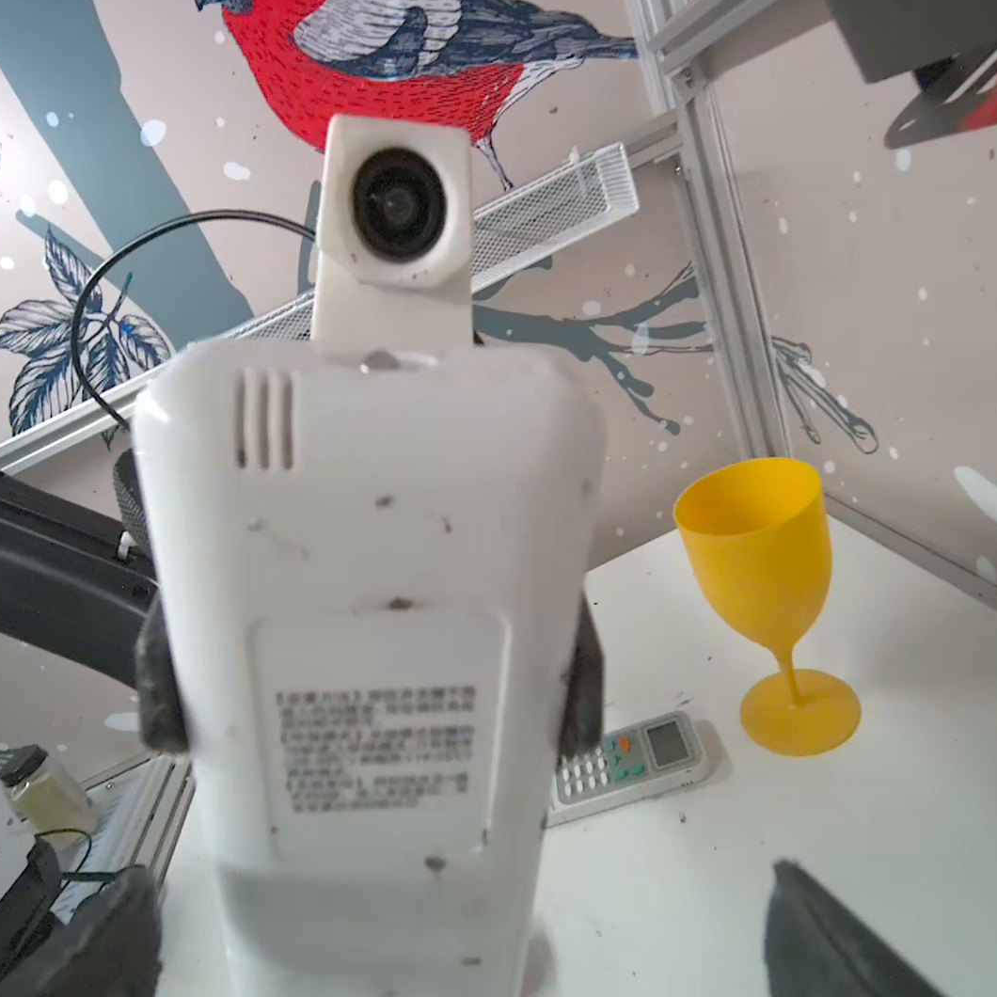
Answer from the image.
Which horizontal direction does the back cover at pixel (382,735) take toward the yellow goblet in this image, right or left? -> right
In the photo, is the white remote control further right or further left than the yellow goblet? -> left
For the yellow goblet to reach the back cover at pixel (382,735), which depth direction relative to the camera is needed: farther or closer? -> closer
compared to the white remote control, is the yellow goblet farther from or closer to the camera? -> farther
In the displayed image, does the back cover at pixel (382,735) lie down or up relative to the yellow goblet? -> down
